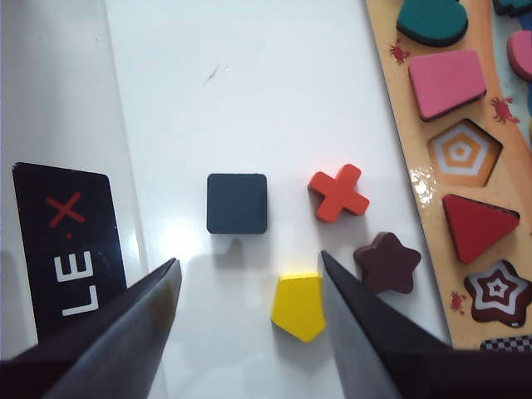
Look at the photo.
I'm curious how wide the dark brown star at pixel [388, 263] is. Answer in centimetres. Approximately 3.5 centimetres.
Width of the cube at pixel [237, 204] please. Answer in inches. Approximately 1.3 inches.
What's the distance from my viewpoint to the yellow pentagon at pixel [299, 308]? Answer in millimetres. The depth is 207 millimetres.
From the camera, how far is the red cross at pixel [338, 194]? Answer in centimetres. I'd estimate 21.5 centimetres.
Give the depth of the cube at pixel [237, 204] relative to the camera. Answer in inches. The depth is 8.3 inches.
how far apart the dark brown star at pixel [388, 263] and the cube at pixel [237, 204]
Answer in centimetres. Around 9.2 centimetres.
